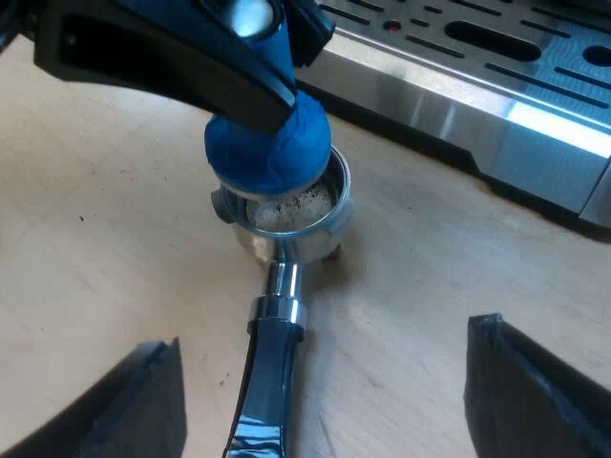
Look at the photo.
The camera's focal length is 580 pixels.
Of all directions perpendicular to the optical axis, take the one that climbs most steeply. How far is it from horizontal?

37°

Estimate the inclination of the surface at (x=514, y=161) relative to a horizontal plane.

76°

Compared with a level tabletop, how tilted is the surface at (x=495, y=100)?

23°

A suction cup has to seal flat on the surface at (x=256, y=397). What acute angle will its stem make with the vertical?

8°

